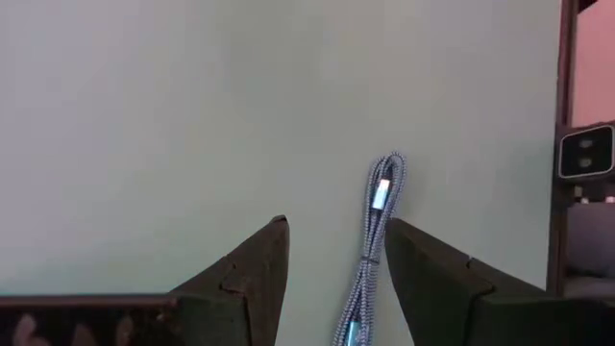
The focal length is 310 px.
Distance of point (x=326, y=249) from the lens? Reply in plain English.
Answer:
The camera sees point (x=326, y=249) at a depth of 230 mm.
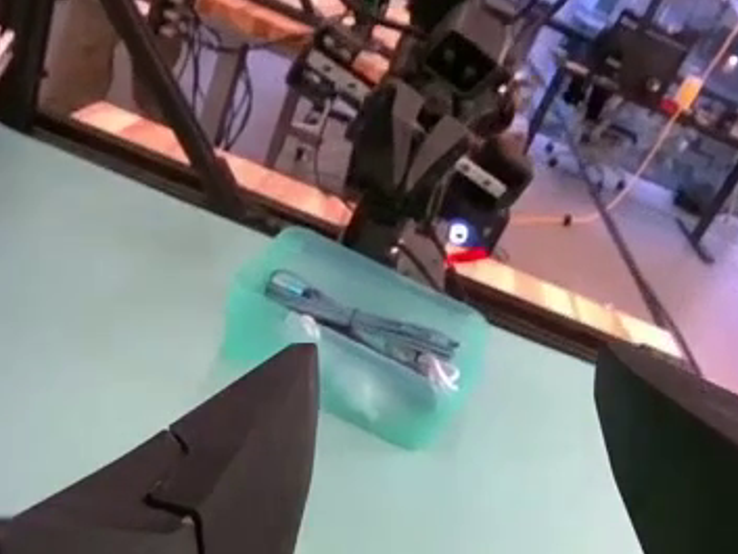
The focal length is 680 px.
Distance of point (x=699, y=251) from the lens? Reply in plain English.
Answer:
The camera sees point (x=699, y=251) at a depth of 3865 mm.
